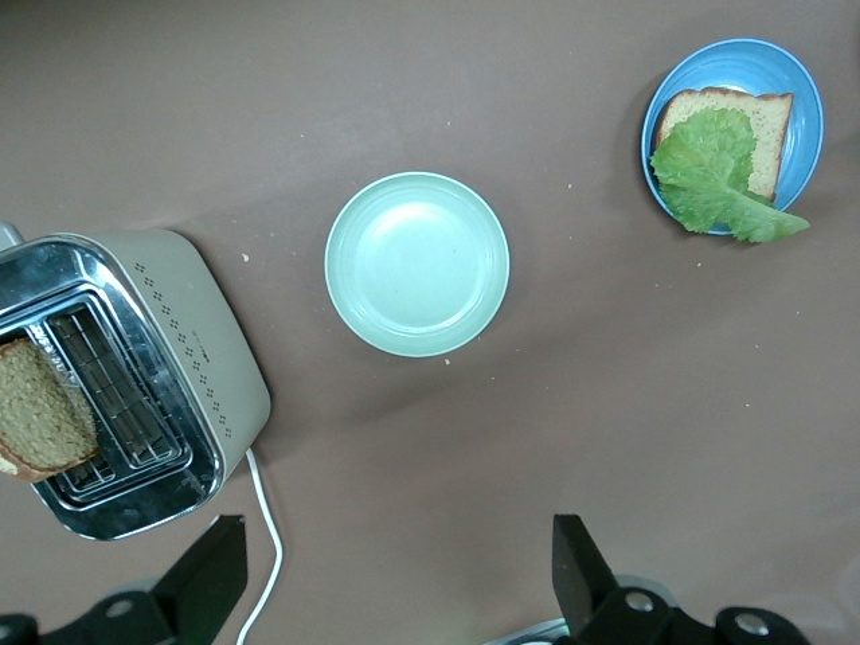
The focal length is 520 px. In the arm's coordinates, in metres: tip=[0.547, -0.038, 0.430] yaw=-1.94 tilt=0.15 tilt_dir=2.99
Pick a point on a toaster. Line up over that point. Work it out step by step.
Toaster: at (126, 309)
Going straight down, the gripper lands at: (412, 292)
Gap right in the image ~ -0.220 m
Gap up in the image ~ 0.022 m (measured in the arm's xy plane; from this camera angle, the point appears below the landing spot)
Image right, in the arm's axes = (cos(yaw), sin(yaw)) = (cos(-1.94), sin(-1.94)) = (-0.361, -0.933)
Image up, in the arm's axes = (-sin(yaw), cos(yaw)) = (0.933, -0.361)
Move = gap right * image right + gap up * image up = -0.220 * (-0.361, -0.933) + 0.022 * (0.933, -0.361) = (0.100, 0.197) m
Goal = tip + move = (0.547, -0.038) + (0.100, 0.197) = (0.647, 0.159) m
Distance to move = sqrt(0.100**2 + 0.197**2) = 0.221 m
Lined up before moving (within 0.02 m)? 0.221 >= 0.02, so no
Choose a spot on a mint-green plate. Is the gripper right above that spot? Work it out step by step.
Mint-green plate: at (417, 249)
Going straight down, the gripper lands at: (412, 292)
Gap right in the image ~ 0.006 m
Gap up in the image ~ 0.048 m
Image right, in the arm's axes = (cos(yaw), sin(yaw)) = (cos(-1.94), sin(-1.94)) = (-0.361, -0.933)
Image up, in the arm's axes = (-sin(yaw), cos(yaw)) = (0.933, -0.361)
Move = gap right * image right + gap up * image up = 0.006 * (-0.361, -0.933) + 0.048 * (0.933, -0.361) = (0.043, -0.023) m
Goal = tip + move = (0.547, -0.038) + (0.043, -0.023) = (0.590, -0.061) m
Distance to move = sqrt(0.043**2 + (-0.023)**2) = 0.049 m
Lined up (within 0.02 m)? 0.049 >= 0.02, so no
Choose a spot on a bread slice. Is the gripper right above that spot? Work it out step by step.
Bread slice: at (46, 417)
Going straight down, the gripper lands at: (412, 292)
Gap right in the image ~ -0.288 m
Gap up in the image ~ -0.060 m
Image right, in the arm's axes = (cos(yaw), sin(yaw)) = (cos(-1.94), sin(-1.94)) = (-0.361, -0.933)
Image up, in the arm's axes = (-sin(yaw), cos(yaw)) = (0.933, -0.361)
Move = gap right * image right + gap up * image up = -0.288 * (-0.361, -0.933) + (-0.060) * (0.933, -0.361) = (0.048, 0.290) m
Goal = tip + move = (0.547, -0.038) + (0.048, 0.290) = (0.595, 0.252) m
Distance to move = sqrt(0.048**2 + 0.290**2) = 0.294 m
Lined up (within 0.02 m)? 0.294 >= 0.02, so no
